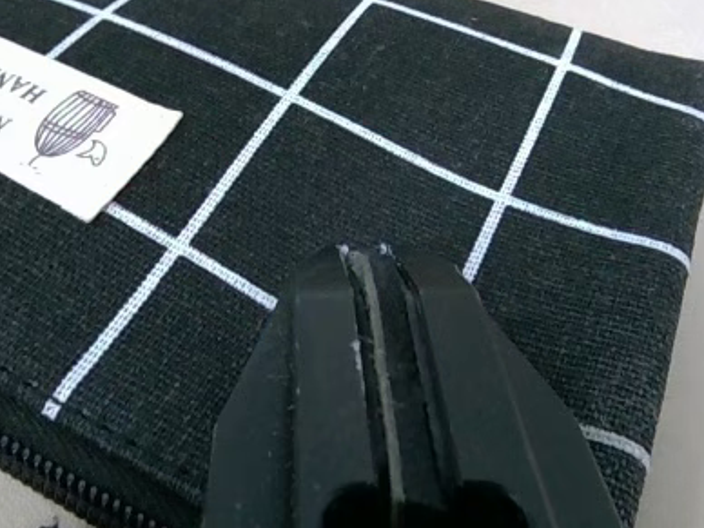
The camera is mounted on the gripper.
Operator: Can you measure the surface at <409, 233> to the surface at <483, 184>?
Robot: 1.8 centimetres
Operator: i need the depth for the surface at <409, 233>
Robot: 11.1 centimetres
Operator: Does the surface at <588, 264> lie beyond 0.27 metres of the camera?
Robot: No
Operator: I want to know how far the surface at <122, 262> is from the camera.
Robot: 10.2 centimetres
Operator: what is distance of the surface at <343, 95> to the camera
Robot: 13.1 centimetres
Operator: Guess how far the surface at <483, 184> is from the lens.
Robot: 12.0 centimetres
